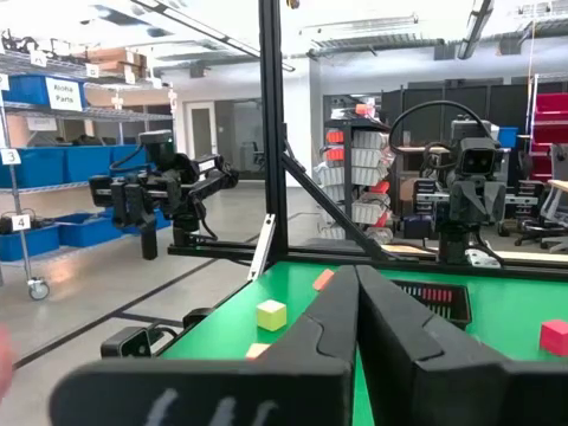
<question>For this photo, is the spot at [460, 43] or the spot at [18, 250] closer to the camera?</question>
<answer>The spot at [18, 250]</answer>
<question>How far away does the spot at [495, 97] sit from the point where this was shot?</question>
<answer>Approx. 3.76 meters</answer>
<question>The spot at [128, 249] is how far from the camera?</question>
<answer>Approx. 3.92 meters</answer>
<question>Say whether the spot at [328, 105] sits closer to the lens than the spot at [509, 26] does. Answer yes or no.</question>
<answer>No</answer>
<question>How far away from the viewer does the spot at [310, 101] sit?</question>
<answer>Approx. 5.12 meters</answer>
<question>distance from the spot at [495, 97] to the spot at [310, 101]?</question>
<answer>Approx. 2.29 meters</answer>
<question>Using depth, how far is the spot at [460, 43] from the spot at [328, 105]?</question>
<answer>Approx. 1.84 meters</answer>
